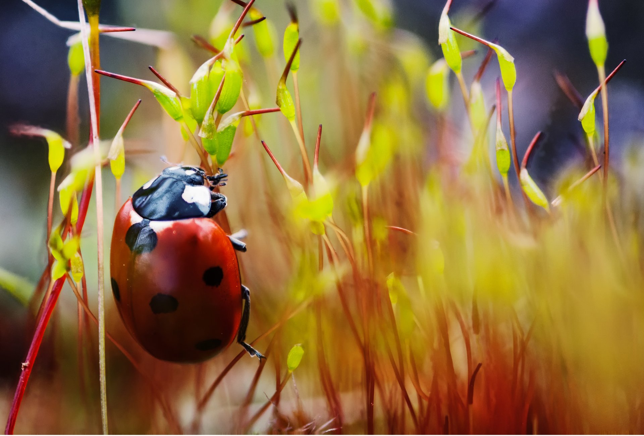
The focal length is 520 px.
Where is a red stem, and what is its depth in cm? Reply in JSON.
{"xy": [43, 324], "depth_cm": 2.1}
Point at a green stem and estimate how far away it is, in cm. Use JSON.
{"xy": [97, 180], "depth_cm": 2.0}
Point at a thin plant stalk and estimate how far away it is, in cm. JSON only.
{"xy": [128, 357], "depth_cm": 2.1}
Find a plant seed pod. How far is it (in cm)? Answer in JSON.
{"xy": [291, 40], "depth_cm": 2.1}
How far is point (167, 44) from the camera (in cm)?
2.1
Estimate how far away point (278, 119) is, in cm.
2.1
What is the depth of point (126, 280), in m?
0.02
